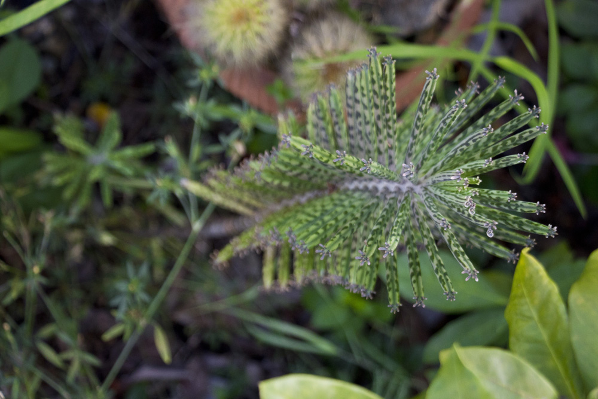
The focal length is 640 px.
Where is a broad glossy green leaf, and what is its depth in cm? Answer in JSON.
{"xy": [463, 288], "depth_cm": 55.3}
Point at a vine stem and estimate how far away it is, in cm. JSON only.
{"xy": [157, 297], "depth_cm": 52.5}
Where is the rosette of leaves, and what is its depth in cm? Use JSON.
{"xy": [380, 187], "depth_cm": 37.8}
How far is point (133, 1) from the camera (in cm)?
63.2
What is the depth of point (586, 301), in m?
0.430
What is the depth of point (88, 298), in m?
0.610
